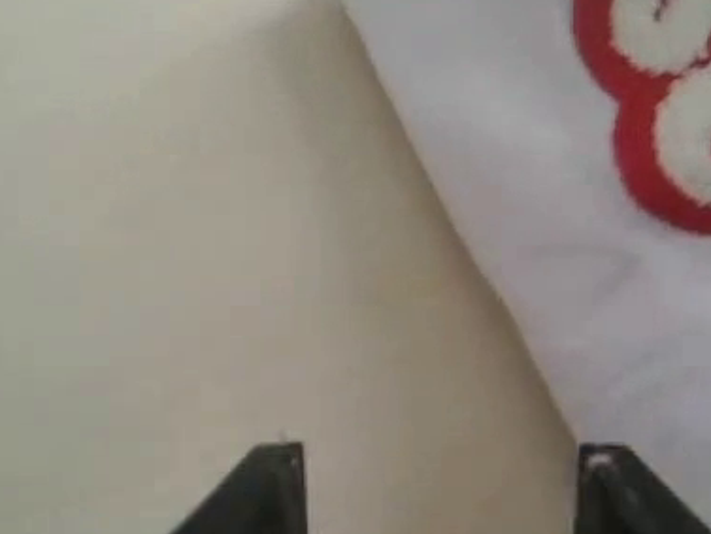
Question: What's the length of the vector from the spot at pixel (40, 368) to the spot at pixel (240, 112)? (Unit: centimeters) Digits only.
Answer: 10.5

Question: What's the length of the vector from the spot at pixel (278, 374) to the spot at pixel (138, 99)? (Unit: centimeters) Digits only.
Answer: 10.7

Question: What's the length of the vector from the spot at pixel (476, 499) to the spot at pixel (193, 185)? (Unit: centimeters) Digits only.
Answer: 13.8

